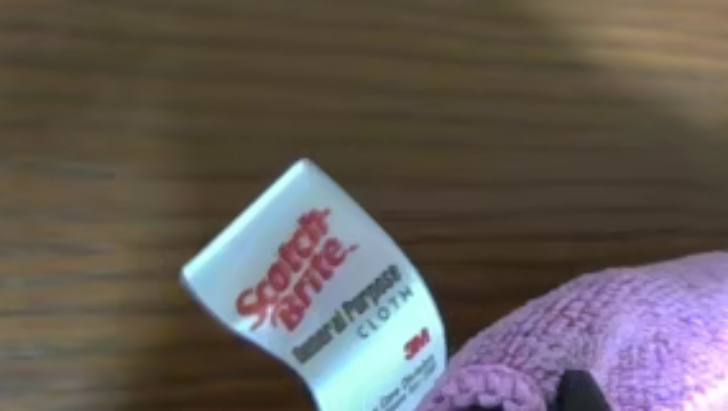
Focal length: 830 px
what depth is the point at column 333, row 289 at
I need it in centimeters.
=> Approximately 16.7 centimeters
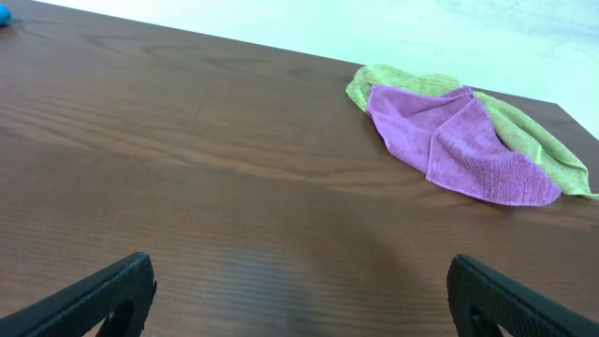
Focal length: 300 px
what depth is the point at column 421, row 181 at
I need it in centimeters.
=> Approximately 36.9 centimeters
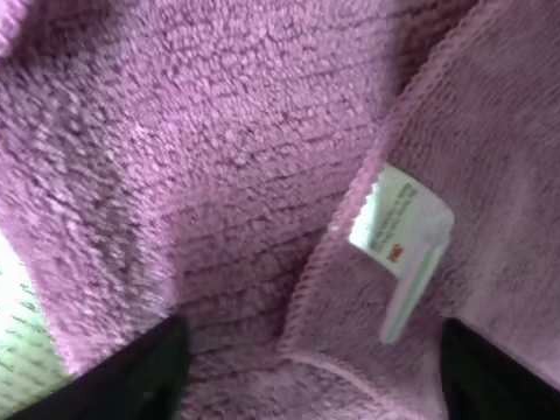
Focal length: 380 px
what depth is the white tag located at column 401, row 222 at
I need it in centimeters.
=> Approximately 9.9 centimeters
